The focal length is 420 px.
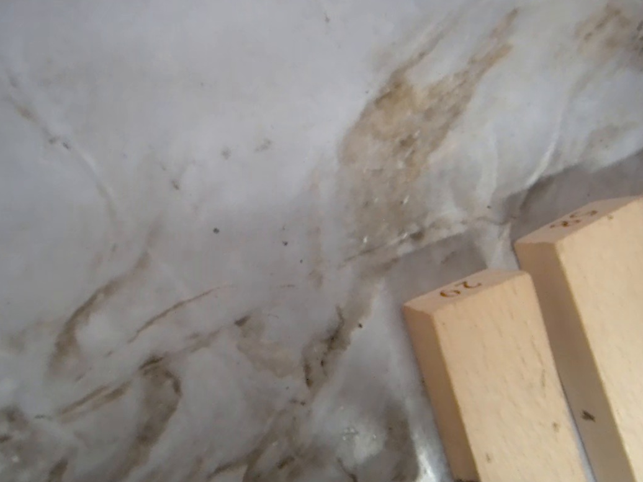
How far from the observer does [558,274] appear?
4.08 inches

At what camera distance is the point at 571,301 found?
0.10m

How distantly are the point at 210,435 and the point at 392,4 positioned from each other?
0.10m

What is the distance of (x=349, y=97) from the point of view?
0.10 m

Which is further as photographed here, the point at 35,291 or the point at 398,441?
the point at 398,441

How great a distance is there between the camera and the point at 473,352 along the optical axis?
0.10 m

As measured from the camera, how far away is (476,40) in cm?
11.3

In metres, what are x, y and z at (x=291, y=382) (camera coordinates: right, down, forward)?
(-0.008, 0.033, 0.100)

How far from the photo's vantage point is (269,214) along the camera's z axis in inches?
3.91

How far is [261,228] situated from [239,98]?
0.03 m

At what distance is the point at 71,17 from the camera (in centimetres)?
8.9

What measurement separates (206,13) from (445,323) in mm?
83

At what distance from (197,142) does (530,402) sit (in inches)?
3.67

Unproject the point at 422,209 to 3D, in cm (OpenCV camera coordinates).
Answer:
(2.4, -0.7, 10.9)

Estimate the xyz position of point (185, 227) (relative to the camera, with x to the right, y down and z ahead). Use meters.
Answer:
(-0.032, -0.002, 0.094)

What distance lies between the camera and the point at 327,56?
10.3 cm

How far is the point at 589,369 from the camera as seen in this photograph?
0.10 metres

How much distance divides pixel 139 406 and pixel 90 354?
0.63 inches

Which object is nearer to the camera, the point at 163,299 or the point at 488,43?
the point at 163,299

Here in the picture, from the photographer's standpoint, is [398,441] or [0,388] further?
[398,441]

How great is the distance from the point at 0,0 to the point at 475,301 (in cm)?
11.9
